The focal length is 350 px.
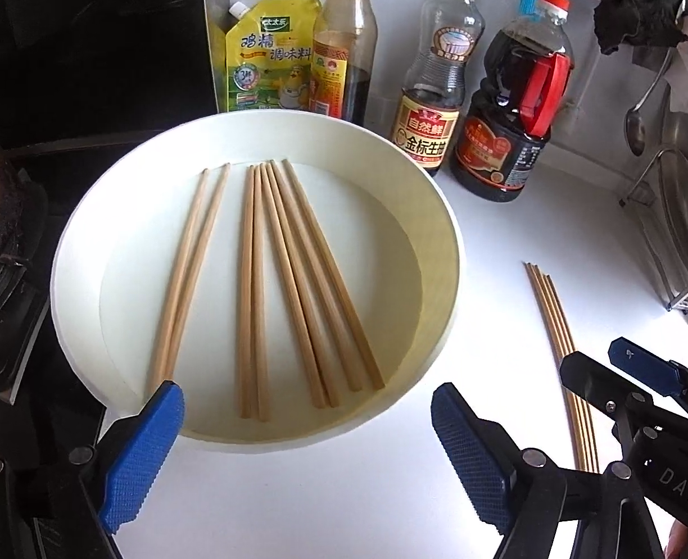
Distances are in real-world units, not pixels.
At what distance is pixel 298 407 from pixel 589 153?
0.579 m

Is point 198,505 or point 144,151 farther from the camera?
point 144,151

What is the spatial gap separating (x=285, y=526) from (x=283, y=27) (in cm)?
50.2

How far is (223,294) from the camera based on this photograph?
0.244 m

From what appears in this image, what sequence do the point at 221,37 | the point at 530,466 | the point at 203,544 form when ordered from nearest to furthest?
the point at 530,466
the point at 203,544
the point at 221,37

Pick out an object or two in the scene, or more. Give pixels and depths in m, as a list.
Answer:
- seasoning pouch (266,63): 0.364 m
- countertop (561,231): 0.382 m

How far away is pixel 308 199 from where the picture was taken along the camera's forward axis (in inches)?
12.17

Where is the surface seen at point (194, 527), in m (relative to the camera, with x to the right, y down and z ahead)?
(-0.095, 0.167, 0.170)

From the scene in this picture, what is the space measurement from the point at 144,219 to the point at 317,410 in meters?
0.226

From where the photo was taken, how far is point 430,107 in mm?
303

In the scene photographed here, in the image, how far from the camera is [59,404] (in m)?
0.195

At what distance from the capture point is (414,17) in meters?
0.329

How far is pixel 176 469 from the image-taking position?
19.1 cm

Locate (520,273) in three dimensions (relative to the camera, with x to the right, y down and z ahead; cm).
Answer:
(18.6, -0.8, 33.0)

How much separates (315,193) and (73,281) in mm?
222

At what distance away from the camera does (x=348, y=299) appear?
25.2 cm

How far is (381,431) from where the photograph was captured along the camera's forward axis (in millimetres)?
229

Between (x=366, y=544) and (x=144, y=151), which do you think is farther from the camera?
(x=144, y=151)
